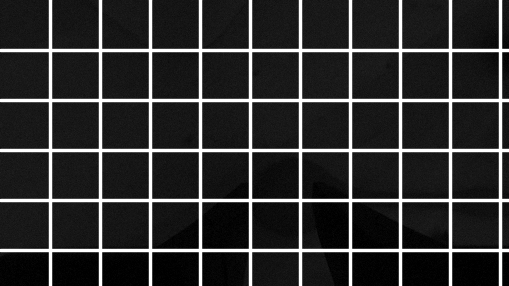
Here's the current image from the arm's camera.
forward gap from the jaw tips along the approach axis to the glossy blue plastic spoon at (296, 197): 0.5 centimeters
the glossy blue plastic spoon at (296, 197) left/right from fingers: 0.8 centimeters to the right
